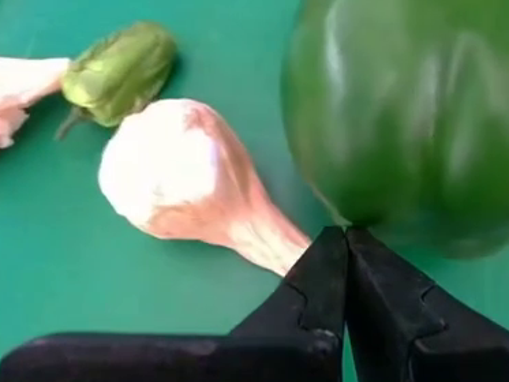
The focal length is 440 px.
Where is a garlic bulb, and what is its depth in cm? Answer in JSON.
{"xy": [178, 178], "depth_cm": 11.6}
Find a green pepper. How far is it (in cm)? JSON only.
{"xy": [453, 45], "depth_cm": 8.8}
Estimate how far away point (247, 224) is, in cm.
12.8
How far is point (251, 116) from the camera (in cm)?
15.9
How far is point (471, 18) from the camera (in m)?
0.09
